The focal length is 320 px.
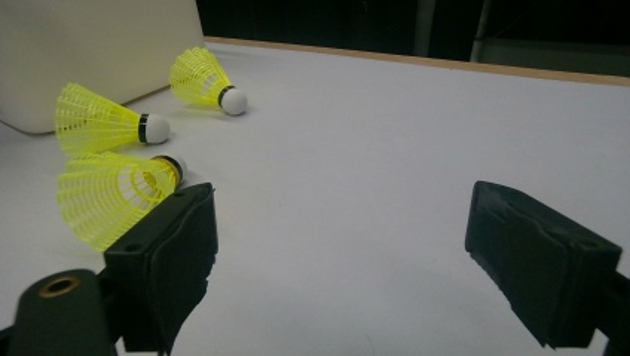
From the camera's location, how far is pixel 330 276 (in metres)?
0.170

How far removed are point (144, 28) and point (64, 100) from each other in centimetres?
14.6

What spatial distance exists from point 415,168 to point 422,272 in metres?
0.096

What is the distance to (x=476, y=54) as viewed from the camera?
1428 millimetres

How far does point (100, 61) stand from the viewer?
0.337 m

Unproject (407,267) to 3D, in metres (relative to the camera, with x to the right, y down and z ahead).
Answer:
(0.050, 0.048, 0.172)

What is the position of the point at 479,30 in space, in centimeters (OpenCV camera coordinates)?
(71.3, -63.9, 138.8)

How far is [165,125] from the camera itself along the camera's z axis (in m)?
0.297

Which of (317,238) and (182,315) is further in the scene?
(317,238)

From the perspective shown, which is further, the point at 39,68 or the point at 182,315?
the point at 39,68

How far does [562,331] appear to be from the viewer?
6.7 centimetres

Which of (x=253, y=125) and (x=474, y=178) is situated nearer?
(x=474, y=178)

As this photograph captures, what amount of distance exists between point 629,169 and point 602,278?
0.777 ft

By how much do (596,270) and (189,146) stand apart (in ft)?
0.953

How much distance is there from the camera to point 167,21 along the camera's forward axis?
1.261 ft

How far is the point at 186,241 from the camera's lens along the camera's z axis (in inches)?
2.98

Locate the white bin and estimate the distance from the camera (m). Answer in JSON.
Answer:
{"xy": [95, 45], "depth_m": 0.328}

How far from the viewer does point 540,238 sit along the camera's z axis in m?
0.070
